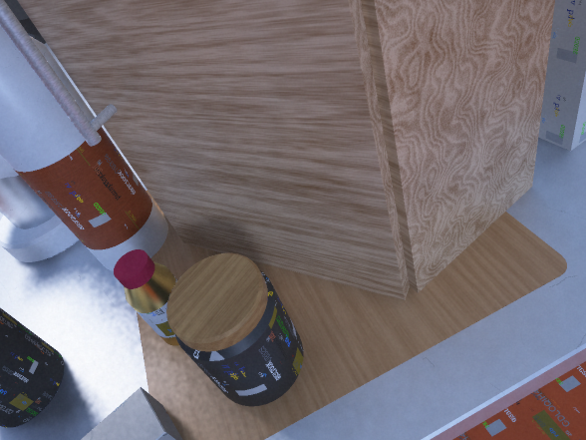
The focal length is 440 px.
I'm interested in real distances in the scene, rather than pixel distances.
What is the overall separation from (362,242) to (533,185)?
19.6cm

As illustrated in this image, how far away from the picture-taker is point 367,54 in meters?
0.224

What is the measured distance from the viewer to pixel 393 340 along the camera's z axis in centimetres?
35.8

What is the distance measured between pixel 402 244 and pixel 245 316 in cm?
13.3

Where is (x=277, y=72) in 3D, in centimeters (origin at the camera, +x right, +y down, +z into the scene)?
(-0.9, -8.3, 24.4)

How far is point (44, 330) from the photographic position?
1.519 ft

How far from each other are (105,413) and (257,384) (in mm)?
156

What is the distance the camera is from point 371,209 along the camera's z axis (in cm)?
30.2

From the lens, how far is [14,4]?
59.8cm

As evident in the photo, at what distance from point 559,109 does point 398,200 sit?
224 millimetres

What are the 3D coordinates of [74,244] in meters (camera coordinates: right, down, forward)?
(-0.275, 0.031, 0.546)

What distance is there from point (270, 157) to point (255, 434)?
205mm

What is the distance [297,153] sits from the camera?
0.290 meters

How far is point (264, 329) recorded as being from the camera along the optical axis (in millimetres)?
295

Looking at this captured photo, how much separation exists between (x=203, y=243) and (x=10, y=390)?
209 millimetres

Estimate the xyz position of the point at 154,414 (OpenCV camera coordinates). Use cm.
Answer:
(-10.0, 14.1, 32.6)

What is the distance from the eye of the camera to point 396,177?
0.287 m

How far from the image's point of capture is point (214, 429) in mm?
348
